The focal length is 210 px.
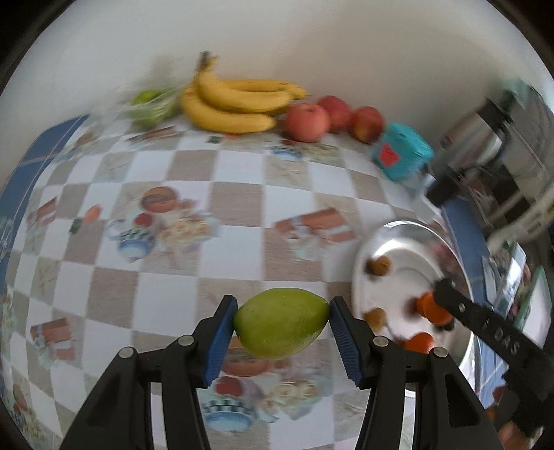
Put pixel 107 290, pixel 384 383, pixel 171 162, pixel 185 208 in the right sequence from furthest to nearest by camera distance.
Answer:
pixel 171 162, pixel 185 208, pixel 107 290, pixel 384 383

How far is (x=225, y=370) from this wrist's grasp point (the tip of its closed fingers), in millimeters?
101

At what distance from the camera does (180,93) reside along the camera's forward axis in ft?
0.87

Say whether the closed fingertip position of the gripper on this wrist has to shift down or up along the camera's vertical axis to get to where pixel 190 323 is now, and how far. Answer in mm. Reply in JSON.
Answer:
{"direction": "down", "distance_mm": 41}

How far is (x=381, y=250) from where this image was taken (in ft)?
0.83

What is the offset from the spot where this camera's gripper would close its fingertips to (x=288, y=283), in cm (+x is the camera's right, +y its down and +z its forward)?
(0.8, 0.6, 8.7)

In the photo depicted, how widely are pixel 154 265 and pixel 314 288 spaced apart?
0.566ft

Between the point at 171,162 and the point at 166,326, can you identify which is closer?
the point at 166,326

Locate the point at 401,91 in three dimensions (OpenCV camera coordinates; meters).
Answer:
(0.283, -0.357, 0.341)

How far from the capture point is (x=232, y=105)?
0.27m

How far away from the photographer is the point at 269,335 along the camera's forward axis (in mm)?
91

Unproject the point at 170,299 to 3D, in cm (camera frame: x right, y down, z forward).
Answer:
(-10.8, 5.5, 18.4)

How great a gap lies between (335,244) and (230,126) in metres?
0.24

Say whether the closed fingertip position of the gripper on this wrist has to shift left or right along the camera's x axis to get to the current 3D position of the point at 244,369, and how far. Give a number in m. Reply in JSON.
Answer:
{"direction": "left", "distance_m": 0.033}

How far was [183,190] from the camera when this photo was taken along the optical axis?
0.788ft

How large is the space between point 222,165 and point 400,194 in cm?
30.2

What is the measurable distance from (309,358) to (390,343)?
0.453 feet

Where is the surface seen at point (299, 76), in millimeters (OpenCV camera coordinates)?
(39, -341, 334)

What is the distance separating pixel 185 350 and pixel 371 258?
227mm

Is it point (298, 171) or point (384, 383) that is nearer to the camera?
point (384, 383)

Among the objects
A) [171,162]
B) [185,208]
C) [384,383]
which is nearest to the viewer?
[384,383]

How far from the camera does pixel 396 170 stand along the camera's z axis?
1.056 feet

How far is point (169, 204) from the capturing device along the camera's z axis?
229 mm

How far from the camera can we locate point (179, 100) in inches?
10.73

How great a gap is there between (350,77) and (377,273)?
0.40m

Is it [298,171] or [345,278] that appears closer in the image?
[345,278]

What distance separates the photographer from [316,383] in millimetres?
174
